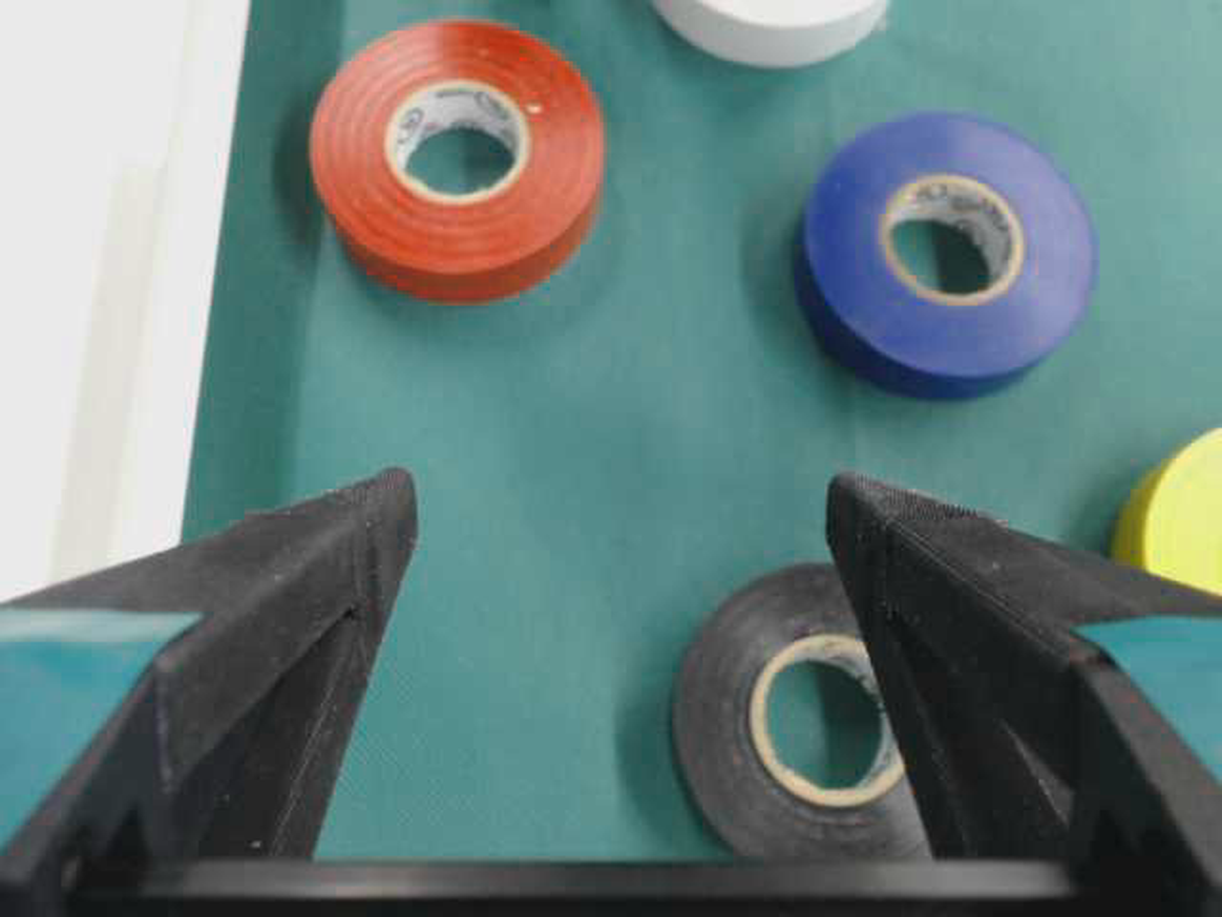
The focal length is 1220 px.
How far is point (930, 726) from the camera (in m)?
0.13
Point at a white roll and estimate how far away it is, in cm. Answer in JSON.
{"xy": [757, 33], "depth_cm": 32.7}
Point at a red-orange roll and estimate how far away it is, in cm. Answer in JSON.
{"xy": [478, 247], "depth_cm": 29.8}
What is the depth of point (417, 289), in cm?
30.7
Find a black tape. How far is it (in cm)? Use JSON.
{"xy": [799, 602], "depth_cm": 27.5}
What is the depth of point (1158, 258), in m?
0.33
